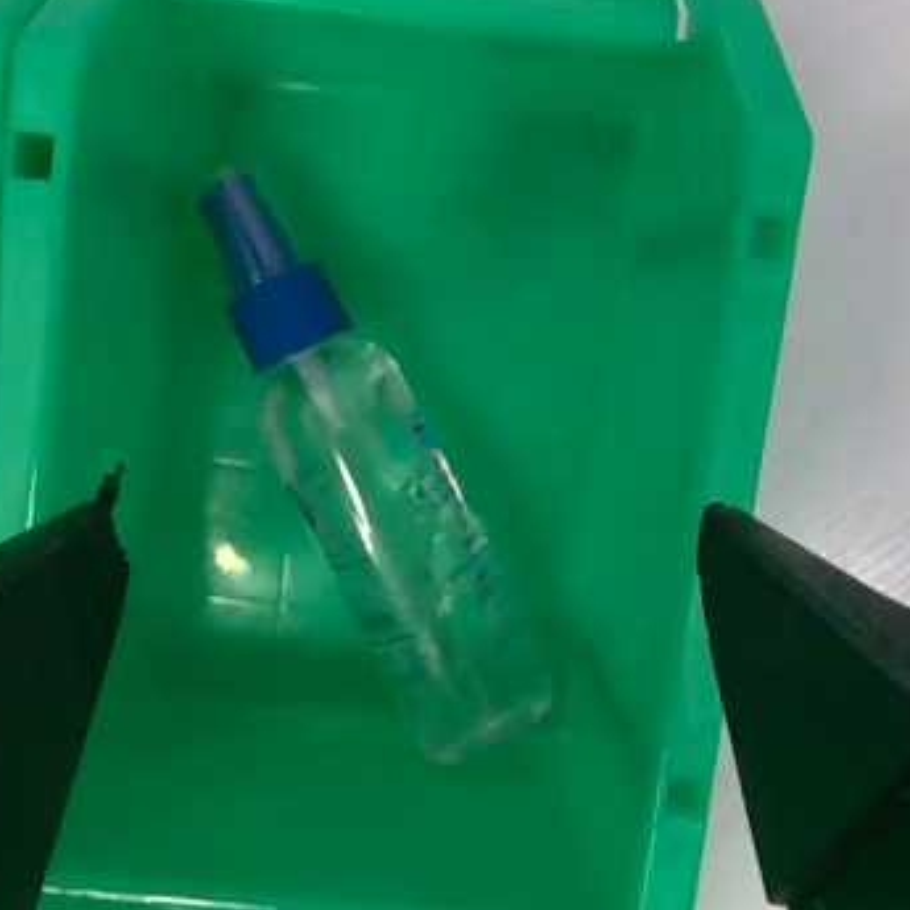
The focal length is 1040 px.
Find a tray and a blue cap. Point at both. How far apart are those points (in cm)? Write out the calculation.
Tray: pixel (721, 433), depth ≈ 16.1 cm
Blue cap: pixel (286, 312), depth ≈ 21.0 cm
Gap in the image plane ≈ 7.9 cm
Depth gap = 21.0 - 16.1 = 4.9 cm
Distance = √(gap in the image plane² + depth gap²) = √(7.9² + 4.9²) = 9.3 cm
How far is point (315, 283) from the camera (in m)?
0.21
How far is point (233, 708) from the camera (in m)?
0.23
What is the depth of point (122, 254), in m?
0.18
